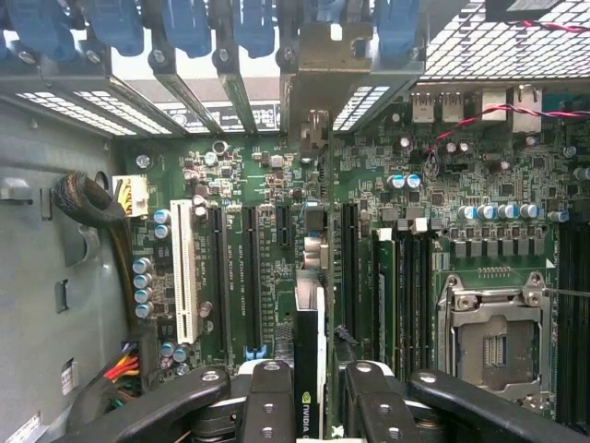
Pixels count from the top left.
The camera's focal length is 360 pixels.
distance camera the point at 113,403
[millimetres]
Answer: 185 millimeters
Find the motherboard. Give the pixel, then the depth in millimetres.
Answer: 442,185, 230 millimeters
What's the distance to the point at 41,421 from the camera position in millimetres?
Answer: 151 millimeters
